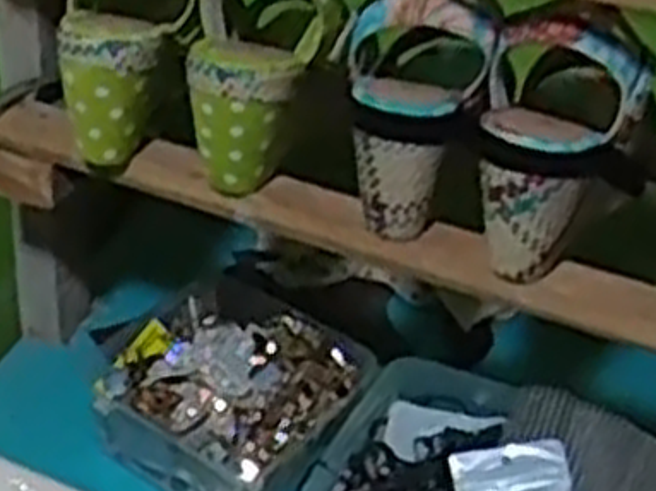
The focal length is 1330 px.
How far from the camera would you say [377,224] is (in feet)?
2.439

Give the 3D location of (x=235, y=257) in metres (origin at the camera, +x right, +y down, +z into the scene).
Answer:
(-0.077, 0.010, 1.111)

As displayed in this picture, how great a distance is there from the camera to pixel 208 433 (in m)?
0.881

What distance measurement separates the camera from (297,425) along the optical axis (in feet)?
2.938

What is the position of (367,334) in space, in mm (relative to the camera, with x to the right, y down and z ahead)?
(32, 73, 1102)

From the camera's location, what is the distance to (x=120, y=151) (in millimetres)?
773

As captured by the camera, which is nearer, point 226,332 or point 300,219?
point 300,219

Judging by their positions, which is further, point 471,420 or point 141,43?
point 471,420

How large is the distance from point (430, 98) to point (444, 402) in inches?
12.78

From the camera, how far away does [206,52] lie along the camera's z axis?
2.314ft

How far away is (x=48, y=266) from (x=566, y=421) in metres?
0.386

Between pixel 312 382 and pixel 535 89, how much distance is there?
9.60 inches

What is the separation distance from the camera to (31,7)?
2.728 ft

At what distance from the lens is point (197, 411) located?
88.2 cm

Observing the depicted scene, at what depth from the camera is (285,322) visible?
3.156 feet

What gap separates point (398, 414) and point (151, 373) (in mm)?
175

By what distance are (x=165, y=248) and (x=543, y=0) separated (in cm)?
53.2

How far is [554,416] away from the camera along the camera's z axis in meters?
0.894

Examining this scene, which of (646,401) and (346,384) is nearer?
(346,384)

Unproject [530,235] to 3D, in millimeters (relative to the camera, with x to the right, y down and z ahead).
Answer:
(104, -5, 702)

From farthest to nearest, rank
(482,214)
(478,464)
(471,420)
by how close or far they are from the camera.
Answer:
1. (471,420)
2. (478,464)
3. (482,214)

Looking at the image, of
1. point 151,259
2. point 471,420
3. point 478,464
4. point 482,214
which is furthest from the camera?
point 151,259

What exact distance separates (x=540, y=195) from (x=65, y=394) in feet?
1.277
